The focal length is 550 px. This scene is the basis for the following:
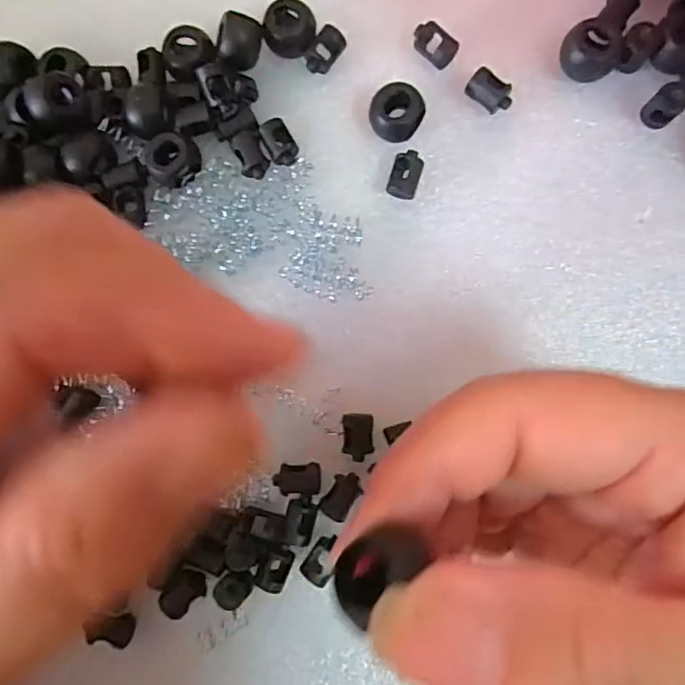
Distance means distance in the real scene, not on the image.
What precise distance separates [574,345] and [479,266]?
0.127 feet

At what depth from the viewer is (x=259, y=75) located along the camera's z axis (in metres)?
0.186

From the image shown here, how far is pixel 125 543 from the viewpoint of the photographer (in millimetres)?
74

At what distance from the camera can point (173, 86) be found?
18.2 centimetres

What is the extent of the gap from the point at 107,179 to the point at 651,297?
0.594 feet

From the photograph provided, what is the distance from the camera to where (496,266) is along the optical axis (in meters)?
0.177

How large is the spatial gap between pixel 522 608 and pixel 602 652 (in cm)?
1.1

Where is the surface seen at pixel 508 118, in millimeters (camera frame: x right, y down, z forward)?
(56, -75, 183)

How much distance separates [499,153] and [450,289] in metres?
0.049

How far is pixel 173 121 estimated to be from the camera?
18.5 cm

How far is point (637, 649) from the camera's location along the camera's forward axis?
76 mm

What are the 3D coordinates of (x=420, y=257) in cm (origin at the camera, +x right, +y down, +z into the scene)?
(2.6, -2.8, 18.0)

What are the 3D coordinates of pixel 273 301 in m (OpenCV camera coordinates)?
(-0.023, -0.014, 0.182)

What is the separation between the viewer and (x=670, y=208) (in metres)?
0.174

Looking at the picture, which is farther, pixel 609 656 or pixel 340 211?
pixel 340 211

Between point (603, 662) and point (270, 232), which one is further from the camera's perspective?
point (270, 232)

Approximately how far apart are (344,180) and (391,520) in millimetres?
123

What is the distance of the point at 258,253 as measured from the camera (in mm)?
181

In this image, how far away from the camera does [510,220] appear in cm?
17.9

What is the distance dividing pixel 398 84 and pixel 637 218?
0.288 ft

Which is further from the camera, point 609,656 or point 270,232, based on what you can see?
point 270,232
